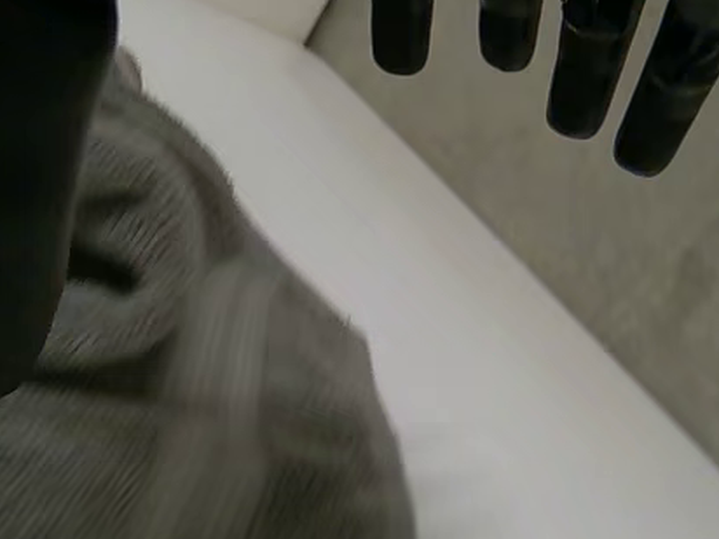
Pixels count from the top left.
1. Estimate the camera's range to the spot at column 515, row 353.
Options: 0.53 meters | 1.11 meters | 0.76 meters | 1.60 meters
0.53 meters
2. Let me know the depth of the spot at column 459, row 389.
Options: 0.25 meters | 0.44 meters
0.44 meters
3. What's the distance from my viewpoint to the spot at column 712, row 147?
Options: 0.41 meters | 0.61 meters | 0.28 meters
0.61 meters
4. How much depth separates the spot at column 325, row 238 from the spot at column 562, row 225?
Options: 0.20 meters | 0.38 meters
0.20 meters
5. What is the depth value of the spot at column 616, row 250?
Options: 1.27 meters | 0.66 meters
0.66 meters
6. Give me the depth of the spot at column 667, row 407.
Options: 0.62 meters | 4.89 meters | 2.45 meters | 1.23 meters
0.62 meters
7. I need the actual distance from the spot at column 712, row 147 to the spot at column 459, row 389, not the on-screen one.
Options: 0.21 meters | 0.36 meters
0.36 meters
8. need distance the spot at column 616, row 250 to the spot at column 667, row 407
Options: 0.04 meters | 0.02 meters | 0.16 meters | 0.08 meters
0.16 meters
